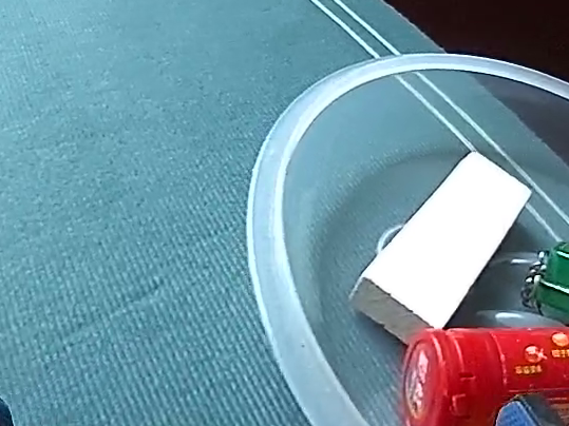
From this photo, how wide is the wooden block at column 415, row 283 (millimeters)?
30
